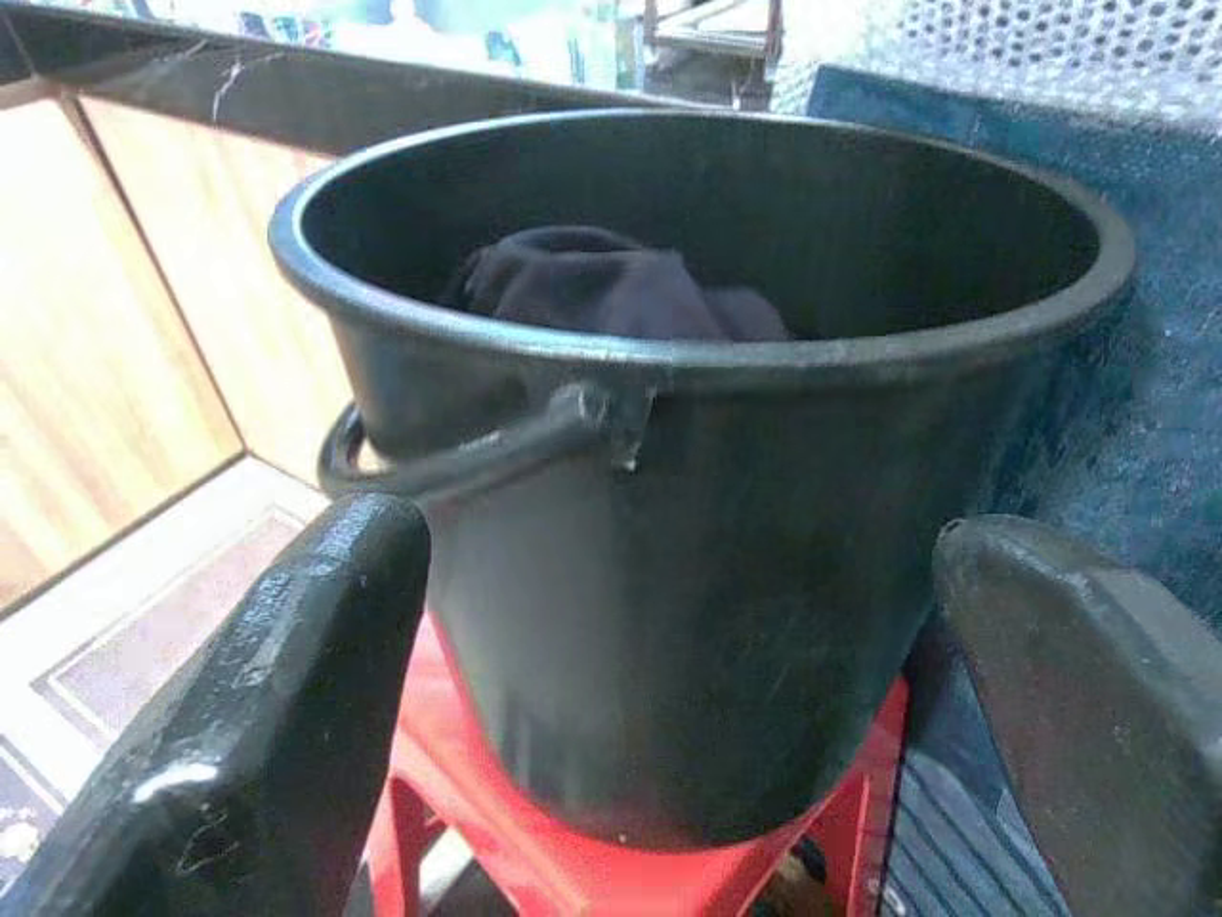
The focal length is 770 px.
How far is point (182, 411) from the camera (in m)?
1.30
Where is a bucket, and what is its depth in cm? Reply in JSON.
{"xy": [663, 491], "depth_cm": 21.0}
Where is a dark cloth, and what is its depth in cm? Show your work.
Position in the image: (569, 277)
Opposite edges: (464, 265), (766, 300)
Size in the image = √((766 − 464)² + (300 − 265)²) = 304 px
Actual size ≈ 14.8 cm
Distance = focal length × actual size ÷ size in the image = 770 × 14.8 ÷ 304 = 37.5 cm
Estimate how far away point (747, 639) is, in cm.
26.9
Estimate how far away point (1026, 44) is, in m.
0.32
